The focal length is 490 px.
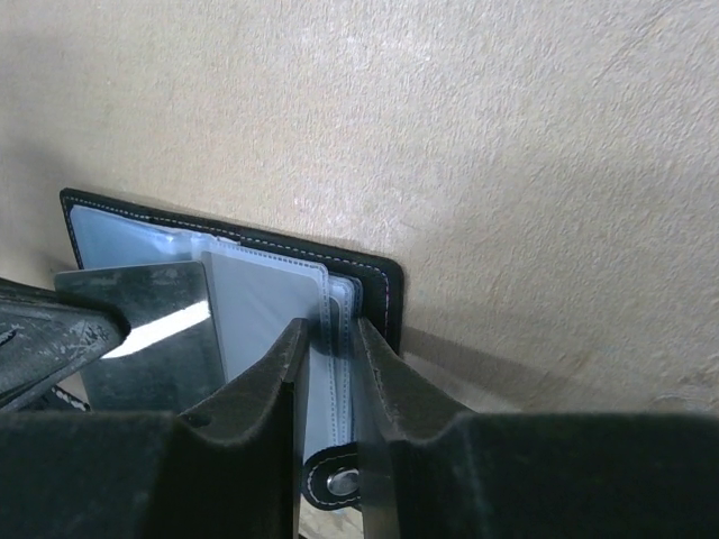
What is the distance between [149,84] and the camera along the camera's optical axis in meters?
0.162

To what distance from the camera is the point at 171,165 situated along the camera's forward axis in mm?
171

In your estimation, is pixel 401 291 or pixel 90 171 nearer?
pixel 401 291

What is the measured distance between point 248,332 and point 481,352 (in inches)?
3.22

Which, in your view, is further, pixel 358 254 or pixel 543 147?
pixel 358 254

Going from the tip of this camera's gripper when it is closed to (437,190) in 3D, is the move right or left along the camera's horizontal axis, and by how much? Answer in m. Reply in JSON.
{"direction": "right", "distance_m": 0.029}

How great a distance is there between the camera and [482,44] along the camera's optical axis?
0.110 metres

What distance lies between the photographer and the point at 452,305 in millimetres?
137

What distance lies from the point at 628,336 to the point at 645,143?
0.045 m

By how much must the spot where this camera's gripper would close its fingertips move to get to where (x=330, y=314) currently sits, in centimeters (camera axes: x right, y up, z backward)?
(0.0, 0.4, -0.2)

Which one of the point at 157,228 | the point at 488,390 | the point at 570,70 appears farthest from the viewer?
the point at 157,228

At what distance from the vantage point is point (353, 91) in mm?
128

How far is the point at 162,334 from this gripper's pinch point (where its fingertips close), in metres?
0.073

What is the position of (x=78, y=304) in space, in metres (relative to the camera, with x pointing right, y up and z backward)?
(-0.103, -0.013, -0.172)

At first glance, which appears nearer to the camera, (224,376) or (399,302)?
(399,302)

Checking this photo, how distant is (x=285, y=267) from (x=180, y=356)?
6.5 cm

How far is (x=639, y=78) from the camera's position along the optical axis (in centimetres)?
9.9

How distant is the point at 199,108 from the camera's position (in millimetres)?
155

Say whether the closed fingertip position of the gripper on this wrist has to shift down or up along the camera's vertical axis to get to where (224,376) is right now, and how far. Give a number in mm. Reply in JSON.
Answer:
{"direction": "down", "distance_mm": 25}

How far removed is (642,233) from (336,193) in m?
0.077

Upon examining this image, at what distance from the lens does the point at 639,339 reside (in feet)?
0.382

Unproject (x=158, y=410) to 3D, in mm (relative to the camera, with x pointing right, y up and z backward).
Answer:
(-83, -58, -196)

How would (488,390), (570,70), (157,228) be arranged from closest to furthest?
(570,70) → (488,390) → (157,228)

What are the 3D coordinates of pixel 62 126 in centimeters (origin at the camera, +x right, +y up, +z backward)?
(-12.2, 5.9, -19.3)

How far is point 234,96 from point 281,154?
2.3cm

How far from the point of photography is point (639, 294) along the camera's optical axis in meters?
0.113
